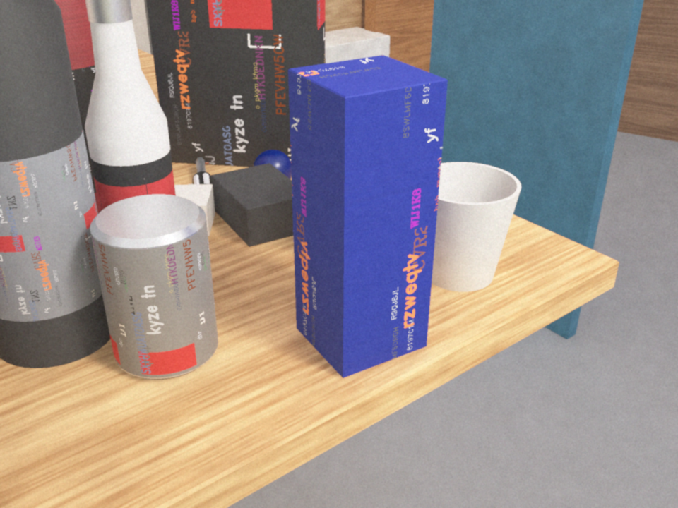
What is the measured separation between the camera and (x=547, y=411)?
1696mm

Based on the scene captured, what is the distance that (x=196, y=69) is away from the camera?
2.542 ft

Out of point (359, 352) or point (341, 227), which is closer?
point (341, 227)

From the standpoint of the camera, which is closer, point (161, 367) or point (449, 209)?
point (161, 367)

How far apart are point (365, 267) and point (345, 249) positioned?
23 mm

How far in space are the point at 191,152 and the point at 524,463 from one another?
109.1 cm

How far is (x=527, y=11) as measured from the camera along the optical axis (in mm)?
1723

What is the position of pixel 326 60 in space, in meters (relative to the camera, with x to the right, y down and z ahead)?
(-0.053, -0.829, 3.050)

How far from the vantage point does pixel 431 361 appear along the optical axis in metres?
0.512

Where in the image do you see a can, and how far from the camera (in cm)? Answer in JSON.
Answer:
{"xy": [156, 284], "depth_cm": 45.0}

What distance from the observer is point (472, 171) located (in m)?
0.610

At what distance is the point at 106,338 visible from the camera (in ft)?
1.730

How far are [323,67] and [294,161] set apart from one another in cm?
6.4

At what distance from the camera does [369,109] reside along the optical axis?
40.7 centimetres

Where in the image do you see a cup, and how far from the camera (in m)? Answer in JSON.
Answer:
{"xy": [472, 224], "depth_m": 0.550}

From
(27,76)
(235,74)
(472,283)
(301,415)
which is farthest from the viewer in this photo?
(235,74)

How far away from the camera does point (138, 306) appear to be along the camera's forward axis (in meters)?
0.457

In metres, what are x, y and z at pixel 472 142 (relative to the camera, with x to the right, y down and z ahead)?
(0.374, -0.311, 1.995)

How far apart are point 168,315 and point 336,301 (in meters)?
0.110
